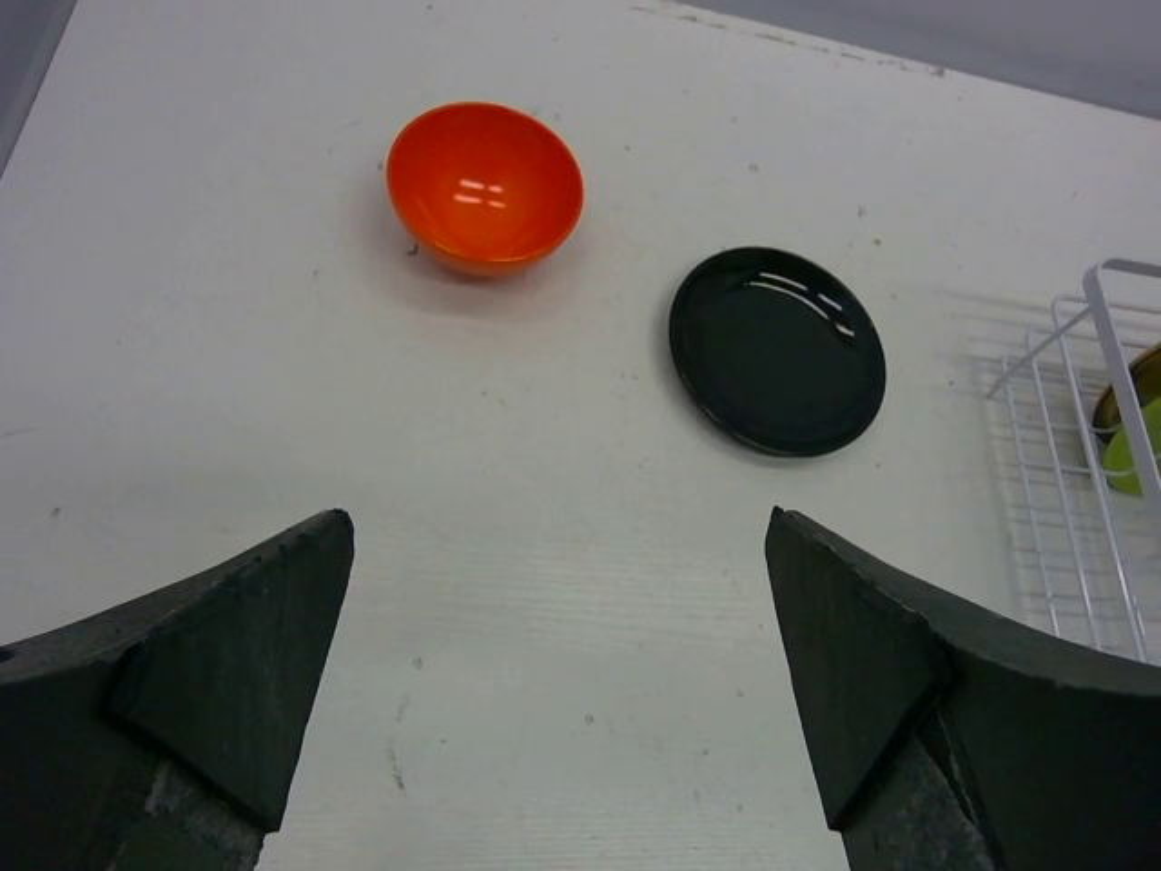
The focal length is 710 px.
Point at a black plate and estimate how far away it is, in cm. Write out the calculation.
Pixel: (775, 345)
Opposite edges: (695, 269), (861, 434)
Span in the image = √((861 - 695)² + (434 - 269)²) = 234 px
Real span ≈ 14.9 cm
Distance from the camera = focal length · real span / span in the image = 710 · 14.9 / 234 = 45.2 cm
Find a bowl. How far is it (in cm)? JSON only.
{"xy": [485, 185], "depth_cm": 43.6}
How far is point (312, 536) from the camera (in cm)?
13.0
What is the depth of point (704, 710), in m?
0.379
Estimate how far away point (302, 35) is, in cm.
47.6
